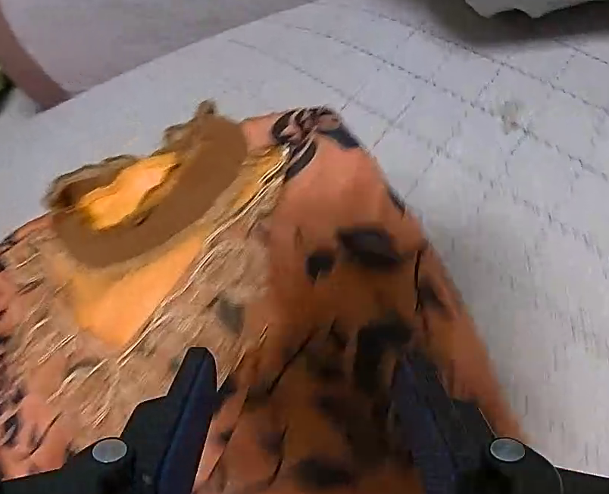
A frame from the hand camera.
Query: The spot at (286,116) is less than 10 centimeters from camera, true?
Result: no
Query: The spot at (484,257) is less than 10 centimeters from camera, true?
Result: no
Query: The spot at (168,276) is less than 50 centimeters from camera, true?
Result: yes
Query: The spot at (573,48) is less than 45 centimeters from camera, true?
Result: yes
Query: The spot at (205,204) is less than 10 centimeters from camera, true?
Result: no
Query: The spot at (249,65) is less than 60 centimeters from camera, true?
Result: yes
